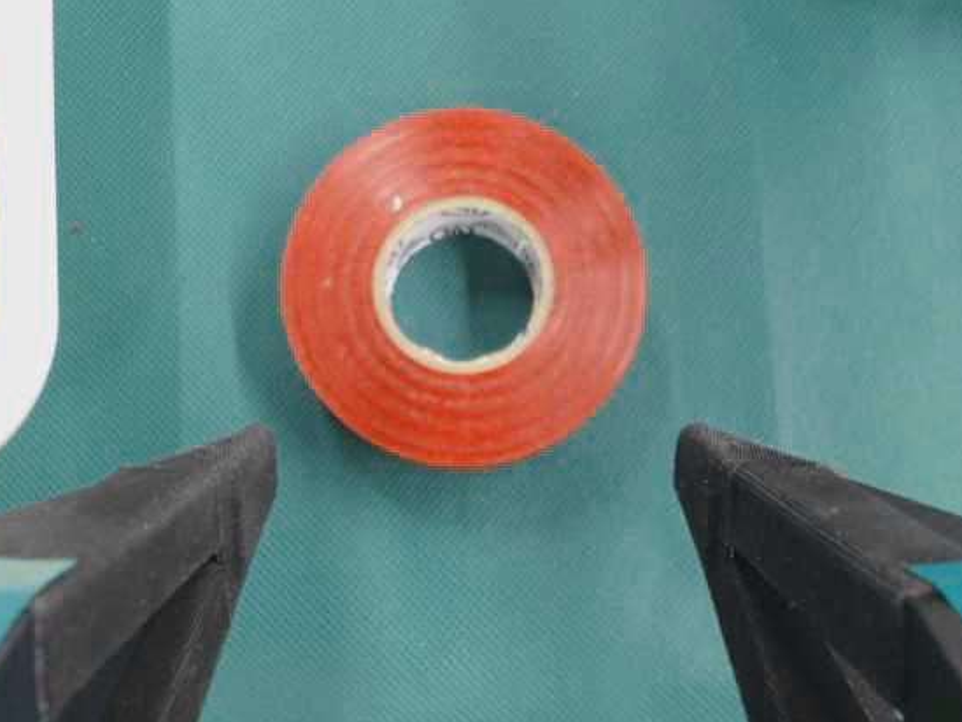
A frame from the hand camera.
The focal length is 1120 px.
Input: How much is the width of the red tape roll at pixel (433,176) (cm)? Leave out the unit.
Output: 7.3
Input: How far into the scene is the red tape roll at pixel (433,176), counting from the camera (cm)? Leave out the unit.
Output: 22.8
